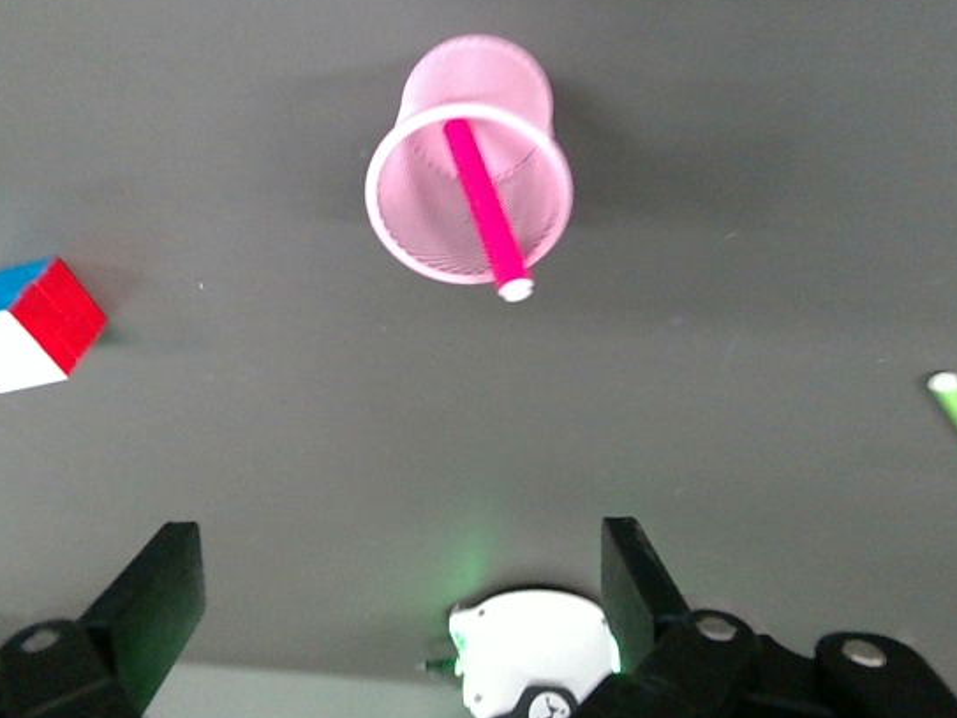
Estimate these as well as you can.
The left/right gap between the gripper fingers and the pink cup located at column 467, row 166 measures 1.9 cm right.
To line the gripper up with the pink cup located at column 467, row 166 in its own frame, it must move 11.3 cm up.
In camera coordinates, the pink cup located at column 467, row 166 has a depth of 32.2 cm.
